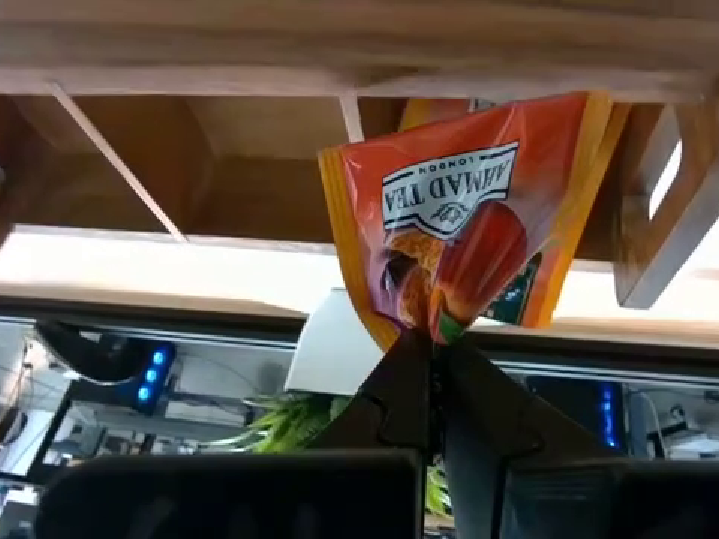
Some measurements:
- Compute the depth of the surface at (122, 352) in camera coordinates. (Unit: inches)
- The depth is 18.1 inches.
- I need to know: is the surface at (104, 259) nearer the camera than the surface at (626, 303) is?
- No
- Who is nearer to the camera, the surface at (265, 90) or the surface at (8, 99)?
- It's the surface at (265, 90).
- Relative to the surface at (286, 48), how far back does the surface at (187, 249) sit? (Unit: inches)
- About 7.4 inches.
